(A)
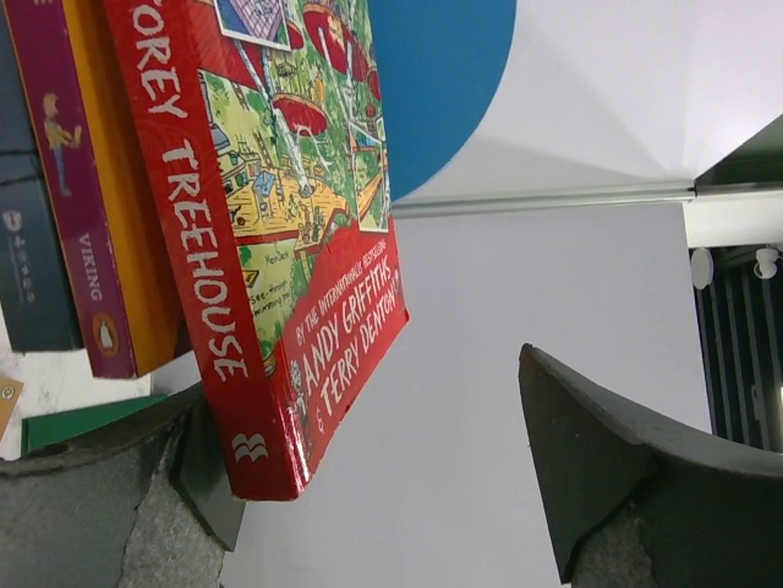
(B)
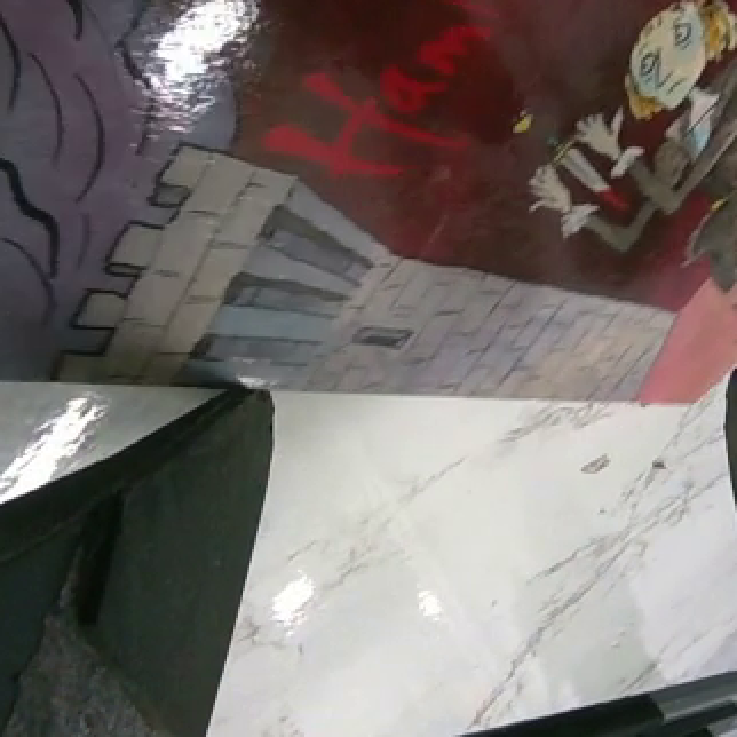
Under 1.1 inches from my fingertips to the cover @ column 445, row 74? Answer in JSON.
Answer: {"estimate": false}
